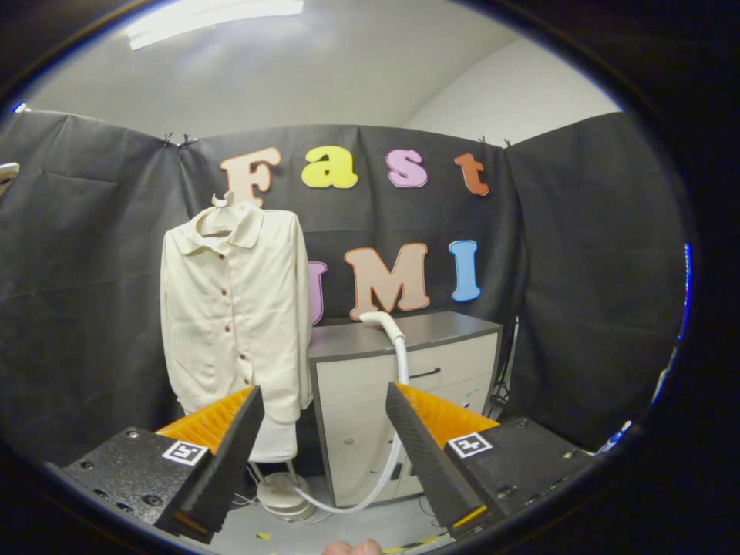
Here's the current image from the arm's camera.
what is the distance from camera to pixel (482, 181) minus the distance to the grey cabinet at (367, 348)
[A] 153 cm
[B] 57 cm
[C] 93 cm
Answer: B
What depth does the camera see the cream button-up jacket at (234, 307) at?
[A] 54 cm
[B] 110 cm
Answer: A
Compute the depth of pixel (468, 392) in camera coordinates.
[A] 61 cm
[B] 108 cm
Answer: A
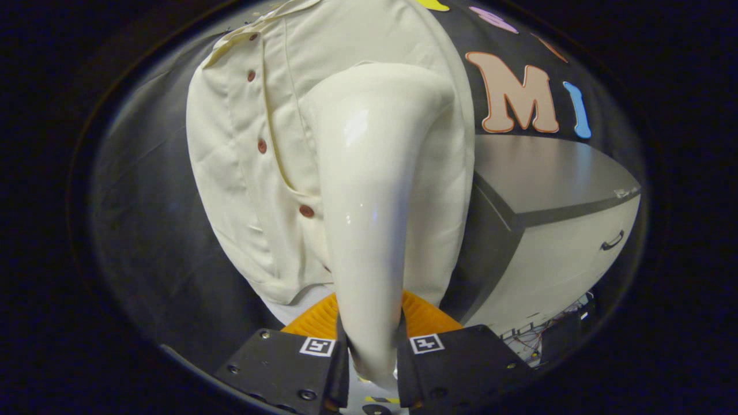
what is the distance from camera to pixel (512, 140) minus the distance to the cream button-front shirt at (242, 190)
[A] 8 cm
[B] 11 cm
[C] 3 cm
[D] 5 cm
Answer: A
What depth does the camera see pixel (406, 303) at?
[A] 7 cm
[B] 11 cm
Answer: B
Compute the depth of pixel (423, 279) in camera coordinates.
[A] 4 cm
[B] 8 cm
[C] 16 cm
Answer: C
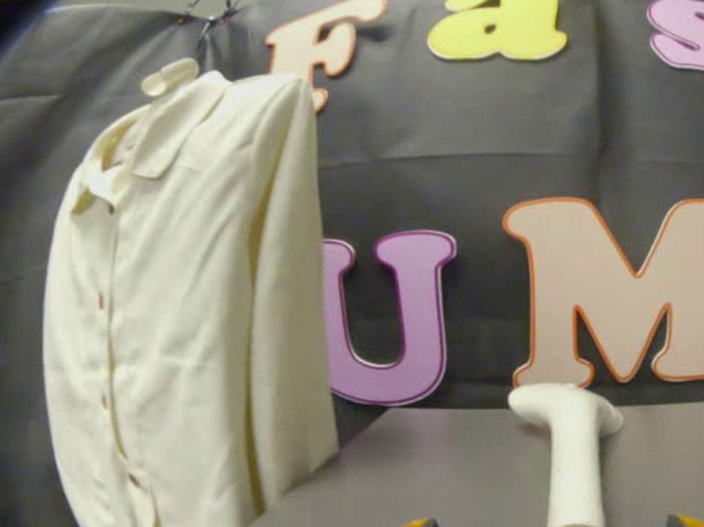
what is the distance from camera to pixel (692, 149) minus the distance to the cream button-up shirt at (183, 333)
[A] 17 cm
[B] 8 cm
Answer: A
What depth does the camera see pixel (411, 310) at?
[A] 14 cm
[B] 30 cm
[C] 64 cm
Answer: C
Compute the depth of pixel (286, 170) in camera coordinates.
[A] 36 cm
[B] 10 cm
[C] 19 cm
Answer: A
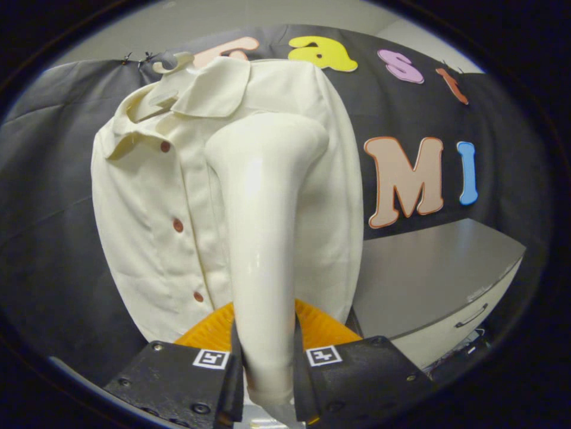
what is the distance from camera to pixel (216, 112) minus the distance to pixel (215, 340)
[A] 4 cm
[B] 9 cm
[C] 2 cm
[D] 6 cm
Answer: B
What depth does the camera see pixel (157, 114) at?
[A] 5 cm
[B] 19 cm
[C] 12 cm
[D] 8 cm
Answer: B
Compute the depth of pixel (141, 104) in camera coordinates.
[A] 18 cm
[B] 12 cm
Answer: A
